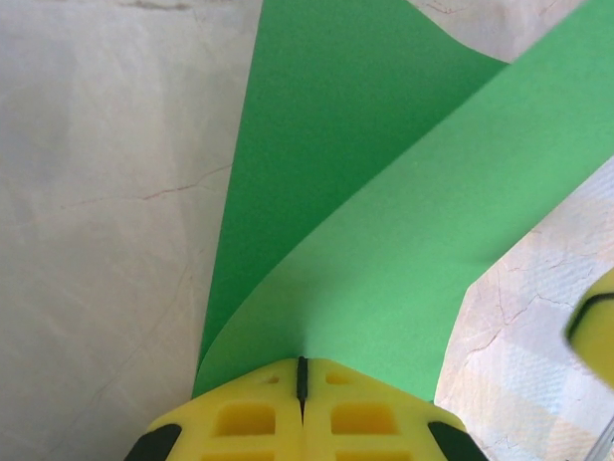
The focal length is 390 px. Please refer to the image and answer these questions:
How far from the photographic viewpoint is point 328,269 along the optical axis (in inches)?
3.21

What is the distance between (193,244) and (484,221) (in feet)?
0.304

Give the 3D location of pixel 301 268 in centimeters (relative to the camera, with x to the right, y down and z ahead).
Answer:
(-0.1, 0.7, 7.6)

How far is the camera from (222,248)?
6.3 cm

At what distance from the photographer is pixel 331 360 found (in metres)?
0.087

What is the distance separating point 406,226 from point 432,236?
0.012 m

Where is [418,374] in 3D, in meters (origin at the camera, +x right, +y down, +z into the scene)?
(0.033, 0.043, 0.117)

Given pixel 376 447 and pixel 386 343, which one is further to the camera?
pixel 386 343

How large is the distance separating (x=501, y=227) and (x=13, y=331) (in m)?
0.129

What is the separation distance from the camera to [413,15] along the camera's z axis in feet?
0.255

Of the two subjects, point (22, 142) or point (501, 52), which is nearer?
point (22, 142)

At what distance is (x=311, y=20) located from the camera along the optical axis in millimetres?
64

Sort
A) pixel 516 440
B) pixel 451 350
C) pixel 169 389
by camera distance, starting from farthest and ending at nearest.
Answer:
1. pixel 516 440
2. pixel 451 350
3. pixel 169 389

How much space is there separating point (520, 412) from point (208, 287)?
0.203 m

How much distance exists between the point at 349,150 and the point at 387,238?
25 millimetres

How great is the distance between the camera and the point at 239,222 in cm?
6.5

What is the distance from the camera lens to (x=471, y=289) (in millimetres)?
126

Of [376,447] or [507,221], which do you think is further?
[507,221]

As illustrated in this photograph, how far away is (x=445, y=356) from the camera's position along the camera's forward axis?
0.126 m

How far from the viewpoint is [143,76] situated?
5.0 cm

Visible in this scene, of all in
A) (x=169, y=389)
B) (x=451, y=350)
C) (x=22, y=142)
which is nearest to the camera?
(x=22, y=142)

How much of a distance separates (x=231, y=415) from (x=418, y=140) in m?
0.069

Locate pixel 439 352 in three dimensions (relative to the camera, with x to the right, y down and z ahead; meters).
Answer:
(0.041, 0.038, 0.122)
